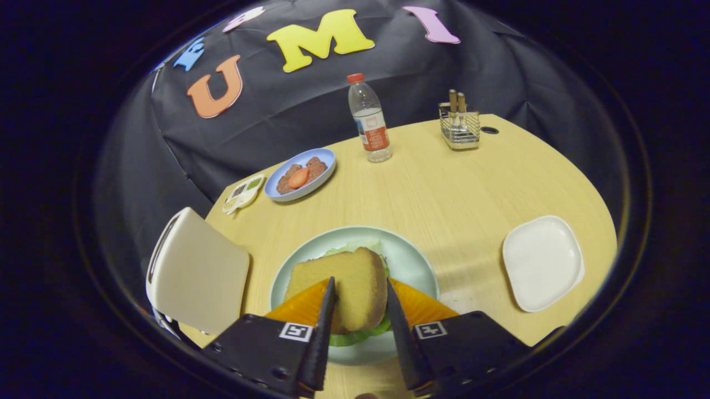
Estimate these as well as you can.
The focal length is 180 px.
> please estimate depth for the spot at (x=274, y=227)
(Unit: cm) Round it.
about 34 centimeters
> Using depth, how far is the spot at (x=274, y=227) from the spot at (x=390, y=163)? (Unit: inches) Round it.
about 12 inches
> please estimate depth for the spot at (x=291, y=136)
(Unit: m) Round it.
about 0.65 meters
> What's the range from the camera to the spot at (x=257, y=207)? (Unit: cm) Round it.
about 43 centimeters
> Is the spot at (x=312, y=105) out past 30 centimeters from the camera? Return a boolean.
true
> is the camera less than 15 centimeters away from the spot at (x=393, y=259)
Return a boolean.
false
